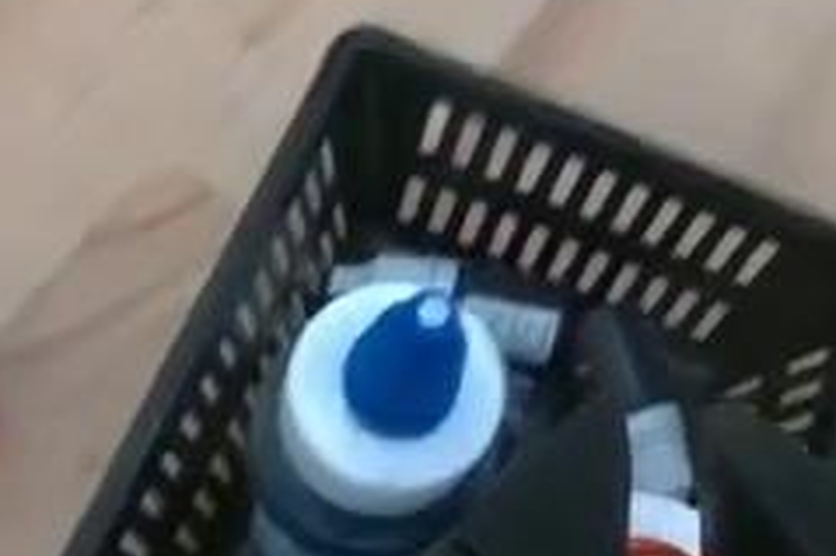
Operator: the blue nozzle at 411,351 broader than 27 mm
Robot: No
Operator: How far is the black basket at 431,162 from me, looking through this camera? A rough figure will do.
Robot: 221 mm
